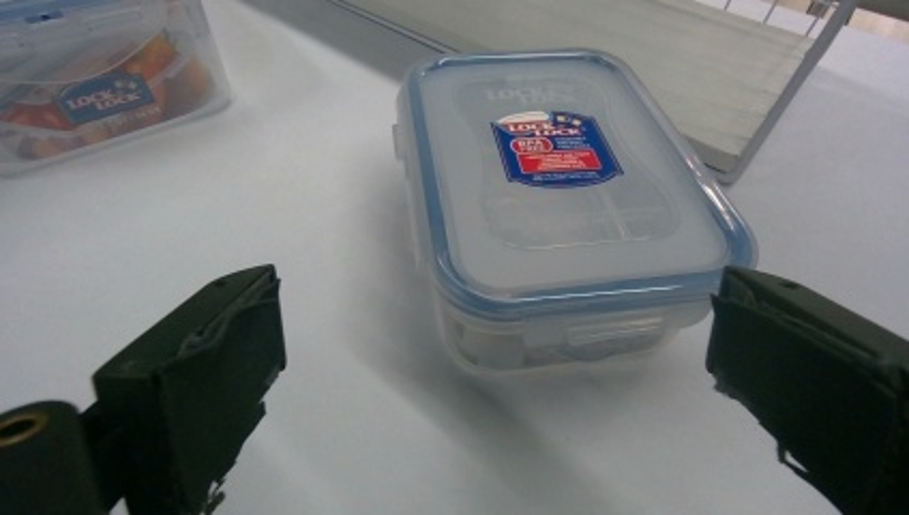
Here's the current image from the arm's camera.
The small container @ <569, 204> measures 0.10 m across.
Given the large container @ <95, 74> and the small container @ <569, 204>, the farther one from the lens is the large container.
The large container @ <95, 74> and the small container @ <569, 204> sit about 0.20 m from each other.
